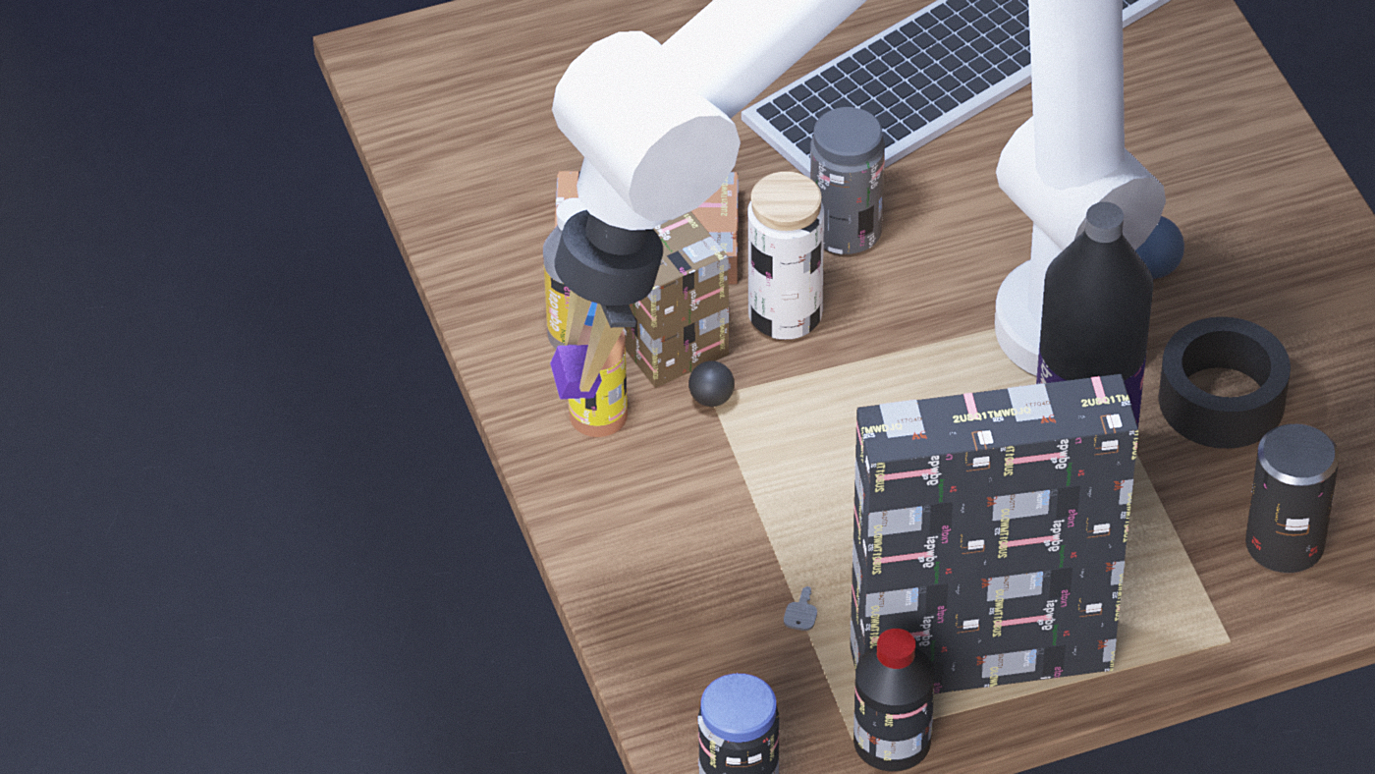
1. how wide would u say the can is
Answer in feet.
0.2 feet
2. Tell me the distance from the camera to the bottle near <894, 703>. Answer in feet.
10.6 feet
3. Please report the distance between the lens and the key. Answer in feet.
11.2 feet
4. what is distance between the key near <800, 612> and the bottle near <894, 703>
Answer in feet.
0.6 feet
